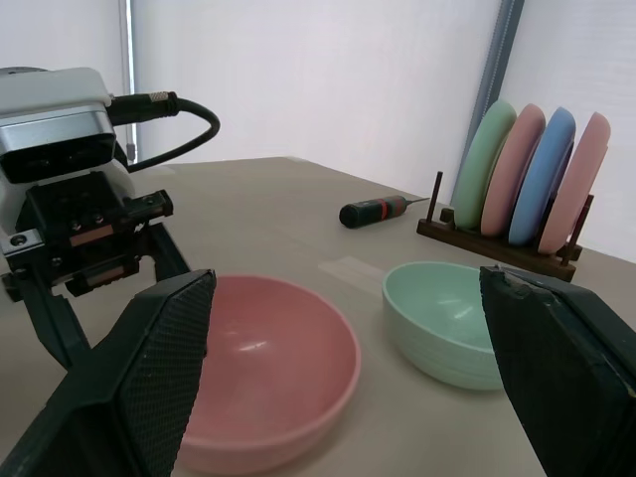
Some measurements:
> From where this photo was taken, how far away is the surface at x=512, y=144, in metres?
0.486 m
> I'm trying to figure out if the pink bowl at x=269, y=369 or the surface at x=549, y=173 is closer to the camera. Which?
the pink bowl at x=269, y=369
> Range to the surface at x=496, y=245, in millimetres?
534 mm
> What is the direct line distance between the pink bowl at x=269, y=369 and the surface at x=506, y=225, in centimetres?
40.4 cm
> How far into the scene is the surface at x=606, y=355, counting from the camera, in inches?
2.4 in
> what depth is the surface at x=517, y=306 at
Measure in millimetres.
80 mm
